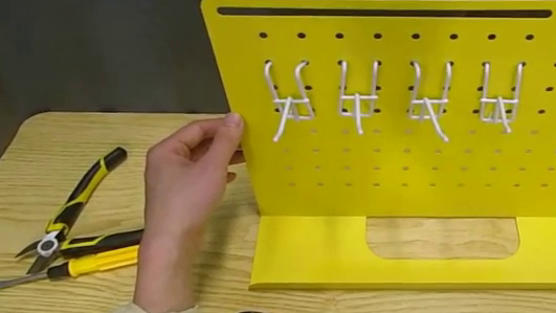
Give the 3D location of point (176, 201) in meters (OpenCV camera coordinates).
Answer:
(-0.068, 0.034, 0.389)

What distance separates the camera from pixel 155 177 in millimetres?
406

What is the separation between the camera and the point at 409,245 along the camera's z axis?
0.491 metres

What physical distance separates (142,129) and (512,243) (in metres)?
0.427

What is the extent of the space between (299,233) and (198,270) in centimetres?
9.8

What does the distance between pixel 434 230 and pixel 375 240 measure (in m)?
0.059

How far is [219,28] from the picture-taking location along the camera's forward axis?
0.360 metres

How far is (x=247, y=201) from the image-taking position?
0.555 metres

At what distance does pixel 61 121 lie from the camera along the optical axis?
2.174 ft

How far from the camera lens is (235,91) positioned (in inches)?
15.98

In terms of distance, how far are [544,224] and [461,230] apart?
0.084m

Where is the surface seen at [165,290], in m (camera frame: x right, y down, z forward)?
(-0.071, 0.097, 0.372)

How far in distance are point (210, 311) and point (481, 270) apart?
0.799ft

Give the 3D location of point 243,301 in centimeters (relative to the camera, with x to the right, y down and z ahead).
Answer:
(-2.9, 14.1, 48.8)

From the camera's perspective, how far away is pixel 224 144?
41.4 cm

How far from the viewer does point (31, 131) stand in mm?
663

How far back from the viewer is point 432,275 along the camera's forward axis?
46.7cm
